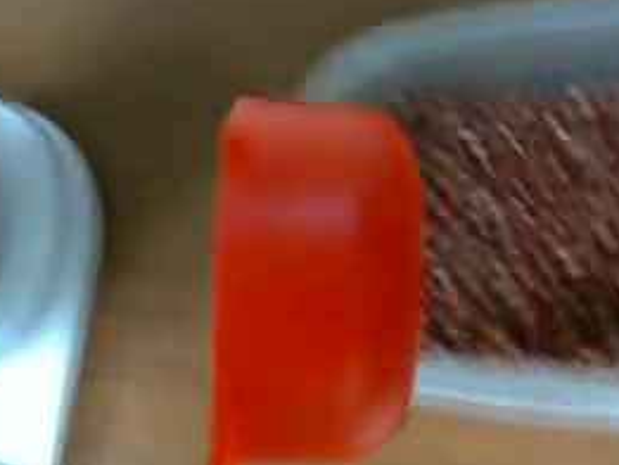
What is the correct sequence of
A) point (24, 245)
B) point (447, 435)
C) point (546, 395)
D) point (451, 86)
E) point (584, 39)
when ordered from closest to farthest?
1. point (546, 395)
2. point (584, 39)
3. point (451, 86)
4. point (447, 435)
5. point (24, 245)

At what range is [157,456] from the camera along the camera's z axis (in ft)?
1.102

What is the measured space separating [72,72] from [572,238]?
0.921 ft

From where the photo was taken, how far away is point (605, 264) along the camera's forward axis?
0.254 m

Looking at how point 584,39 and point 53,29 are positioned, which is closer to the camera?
point 584,39

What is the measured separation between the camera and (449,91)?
273 mm

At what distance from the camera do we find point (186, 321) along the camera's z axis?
13.75 inches

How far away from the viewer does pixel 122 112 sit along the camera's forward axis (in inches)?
15.61

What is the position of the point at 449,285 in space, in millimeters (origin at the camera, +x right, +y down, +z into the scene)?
(46, 18, 262)

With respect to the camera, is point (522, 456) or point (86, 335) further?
point (86, 335)

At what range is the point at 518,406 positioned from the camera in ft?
0.729

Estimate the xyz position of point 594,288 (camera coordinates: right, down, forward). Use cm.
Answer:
(8.9, 1.8, 25.3)

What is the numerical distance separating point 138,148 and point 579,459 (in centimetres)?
24.4

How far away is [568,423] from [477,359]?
55mm

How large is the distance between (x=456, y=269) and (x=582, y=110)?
0.064 meters

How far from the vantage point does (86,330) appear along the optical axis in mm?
367

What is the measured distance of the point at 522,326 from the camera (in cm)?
25.5

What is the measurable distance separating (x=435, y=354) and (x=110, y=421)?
172mm

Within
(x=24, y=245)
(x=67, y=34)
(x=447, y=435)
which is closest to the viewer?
(x=447, y=435)

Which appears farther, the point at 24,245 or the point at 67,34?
the point at 67,34

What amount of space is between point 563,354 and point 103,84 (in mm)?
272

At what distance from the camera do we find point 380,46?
26.4cm

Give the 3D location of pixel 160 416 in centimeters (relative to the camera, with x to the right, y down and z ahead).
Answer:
(-6.8, 8.4, 34.1)
